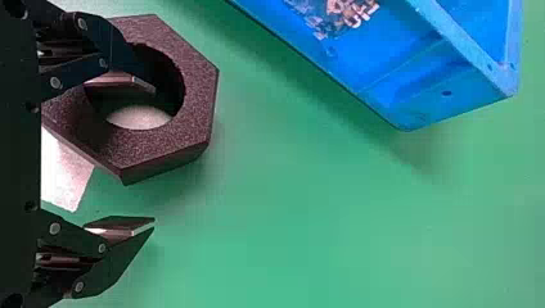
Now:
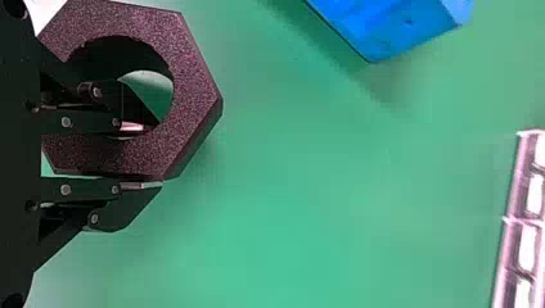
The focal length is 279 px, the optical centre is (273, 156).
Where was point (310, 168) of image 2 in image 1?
[344, 258]
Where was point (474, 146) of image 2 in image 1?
[528, 212]
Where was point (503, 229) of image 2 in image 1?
out of view
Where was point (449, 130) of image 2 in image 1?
[496, 196]
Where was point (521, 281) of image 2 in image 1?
out of view
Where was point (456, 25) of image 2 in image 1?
[505, 96]
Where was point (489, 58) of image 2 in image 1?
[527, 112]
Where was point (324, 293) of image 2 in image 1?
out of view
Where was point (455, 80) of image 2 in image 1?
[495, 139]
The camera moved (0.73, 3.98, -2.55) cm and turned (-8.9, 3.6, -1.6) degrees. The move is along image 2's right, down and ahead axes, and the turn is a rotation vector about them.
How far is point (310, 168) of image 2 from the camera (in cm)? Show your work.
In image 1: (344, 258)
Lens distortion: small
Corrected for the turn = (344, 258) rotated by (8.9, -3.6, 1.6) degrees = (321, 212)
Parallax in y = 212 - 168 = 44 px
Pixels from centre = 212 - 156 = 56 px
Depth = (focal length * move down - pixels from centre * move ahead) / parallax = (279 * 3.98 - 56 * (-2.55)) / 44 = (1110.42 - (-142.8)) / 44 = 1253.22 / 44 = 28.5 cm
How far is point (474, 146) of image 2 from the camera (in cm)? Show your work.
In image 1: (528, 212)
Lens distortion: small
Corrected for the turn = (528, 212) rotated by (8.9, -3.6, 1.6) degrees = (492, 173)
Parallax in y = 173 - 146 = 27 px
Pixels from centre = 173 - 156 = 17 px
Depth = (focal length * move down - pixels from centre * move ahead) / parallax = (279 * 3.98 - 17 * (-2.55)) / 27 = (1110.42 - (-43.35)) / 27 = 1153.77 / 27 = 42.7 cm
